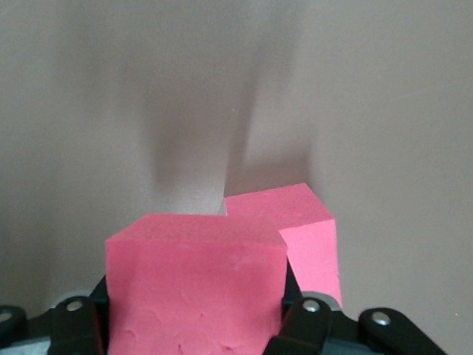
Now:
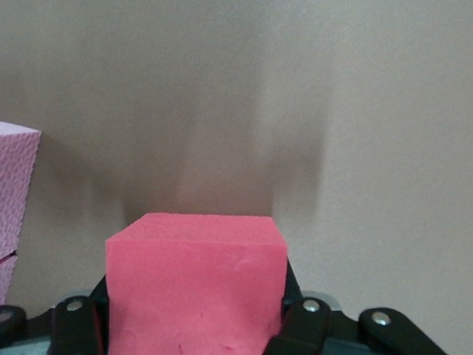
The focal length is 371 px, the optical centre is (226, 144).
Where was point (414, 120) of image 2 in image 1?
[147, 194]
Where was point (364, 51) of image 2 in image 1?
[111, 146]
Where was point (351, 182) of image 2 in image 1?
[103, 231]
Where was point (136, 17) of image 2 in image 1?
out of view
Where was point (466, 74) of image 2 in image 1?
[184, 167]
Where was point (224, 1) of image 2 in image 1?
[9, 106]
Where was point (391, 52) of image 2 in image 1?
[131, 149]
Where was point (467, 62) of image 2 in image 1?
[185, 159]
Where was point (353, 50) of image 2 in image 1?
[103, 145]
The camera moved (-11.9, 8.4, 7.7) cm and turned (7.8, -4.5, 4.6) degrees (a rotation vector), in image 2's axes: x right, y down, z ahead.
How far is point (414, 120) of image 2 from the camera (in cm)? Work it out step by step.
Same point in image 1: (147, 194)
Lens distortion: small
Corrected for the turn = (147, 194) rotated by (-7.8, 4.5, -4.6) degrees = (182, 251)
Disparity in x = 182 − 414 = -232 px
Pixels from centre = 182 − 226 = -44 px
Depth = (focal length × move right − pixels from centre × move ahead) / disparity = (371 × (-11.9) − (-44) × 7.7) / (-232) = (-4414.9 − (-338.8)) / (-232) = -4076.1 / (-232) = 17.6 cm
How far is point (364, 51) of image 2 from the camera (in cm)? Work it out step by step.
Same point in image 1: (111, 146)
Lens distortion: small
Corrected for the turn = (111, 146) rotated by (-7.8, 4.5, -4.6) degrees = (144, 204)
Disparity in x = 144 − 364 = -220 px
Pixels from centre = 144 − 226 = -82 px
Depth = (focal length × move right − pixels from centre × move ahead) / disparity = (371 × (-11.9) − (-82) × 7.7) / (-220) = (-4414.9 − (-631.4)) / (-220) = -3783.5 / (-220) = 17.2 cm
